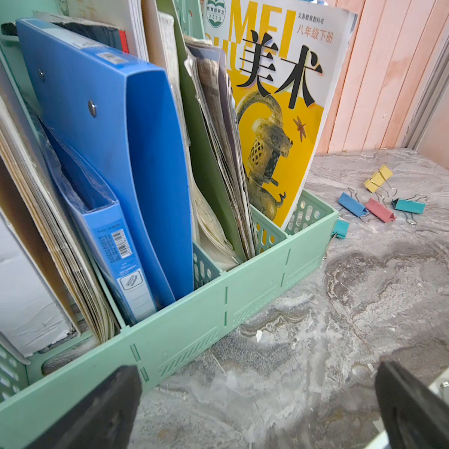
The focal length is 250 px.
Reading the image from its top edge downward, does the blue folder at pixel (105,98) come after the pink clip? Return JSON.
Answer:
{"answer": "no"}
If the picture stays fixed, which way must the frame move to put the blue folder in the centre, left or right? Return JSON.
Answer:
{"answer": "left"}
If someone said the blue folder is farther from the camera than the pink clip, would they be wrong or right? Return JSON.
Answer:
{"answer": "wrong"}
Does the pink clip fail to be nearer the camera than the blue folder? Return JSON.
Answer:
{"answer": "yes"}
From the camera's spot, on which side of the blue folder should I tell someone to look for the pink clip, right or left? Return JSON.
Answer:
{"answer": "right"}
Which side of the image is free of the pink clip, left or right? Return JSON.
Answer:
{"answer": "left"}
